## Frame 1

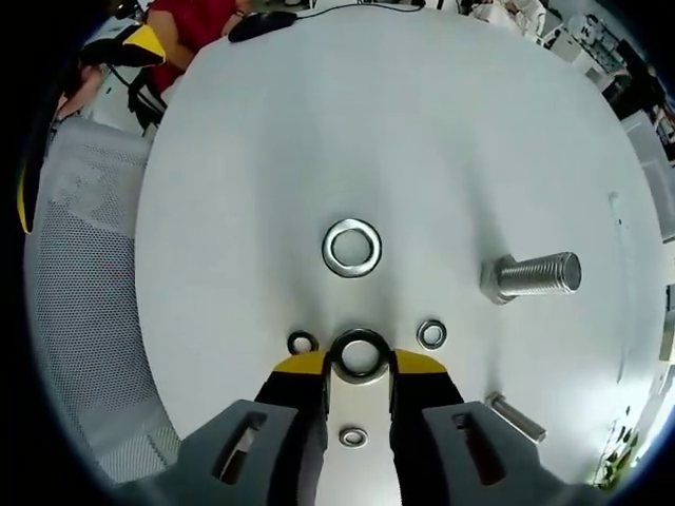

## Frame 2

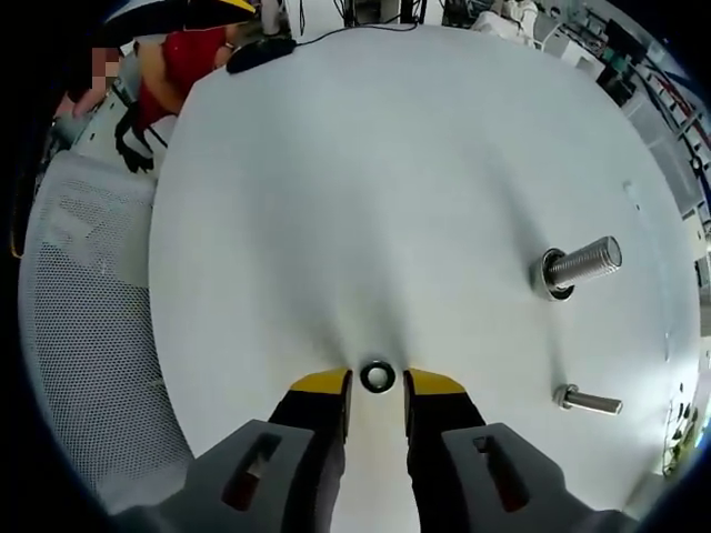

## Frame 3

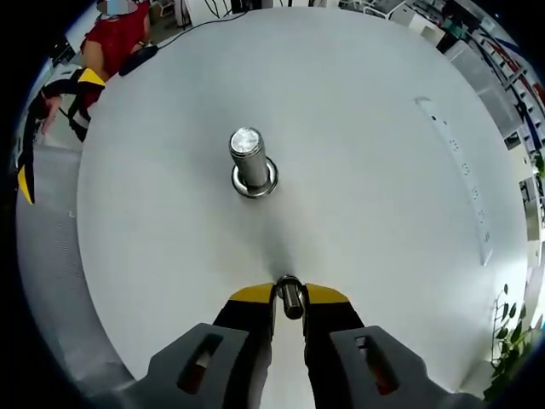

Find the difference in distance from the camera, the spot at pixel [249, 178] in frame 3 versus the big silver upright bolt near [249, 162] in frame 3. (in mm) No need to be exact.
It's 23mm farther away.
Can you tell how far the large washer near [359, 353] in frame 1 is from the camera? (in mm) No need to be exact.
I'd say 126mm.
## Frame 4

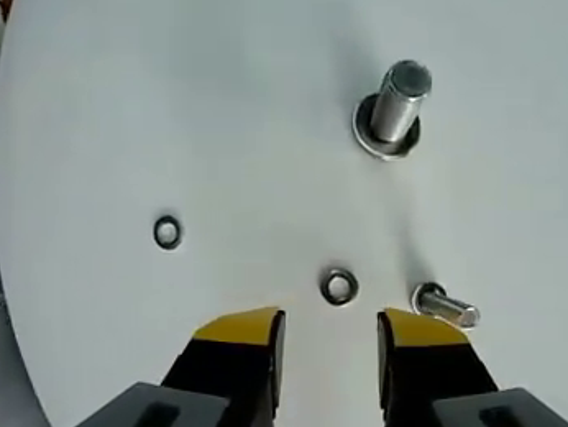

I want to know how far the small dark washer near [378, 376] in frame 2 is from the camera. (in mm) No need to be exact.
Somewhere near 124mm.
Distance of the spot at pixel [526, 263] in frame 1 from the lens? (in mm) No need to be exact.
I'd estimate 91mm.
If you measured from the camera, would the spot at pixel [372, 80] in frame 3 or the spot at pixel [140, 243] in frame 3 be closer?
That's the spot at pixel [140, 243] in frame 3.
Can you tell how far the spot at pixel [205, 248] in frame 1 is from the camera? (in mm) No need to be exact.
Approximately 141mm.
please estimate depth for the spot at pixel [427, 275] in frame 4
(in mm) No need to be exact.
Close to 175mm.
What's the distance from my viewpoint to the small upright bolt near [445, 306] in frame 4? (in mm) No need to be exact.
131mm, roughly.
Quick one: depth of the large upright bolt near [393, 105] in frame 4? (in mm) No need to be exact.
131mm or so.
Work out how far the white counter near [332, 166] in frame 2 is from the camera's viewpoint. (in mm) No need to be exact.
Around 159mm.
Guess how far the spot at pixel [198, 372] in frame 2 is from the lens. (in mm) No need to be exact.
125mm, roughly.
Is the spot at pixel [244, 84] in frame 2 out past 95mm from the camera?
Yes.
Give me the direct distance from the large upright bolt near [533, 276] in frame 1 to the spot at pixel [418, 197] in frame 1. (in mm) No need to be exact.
Best guess: 88mm.
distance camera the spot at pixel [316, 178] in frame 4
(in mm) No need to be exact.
That's 188mm.
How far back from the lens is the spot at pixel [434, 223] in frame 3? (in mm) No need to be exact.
Somewhere near 150mm.
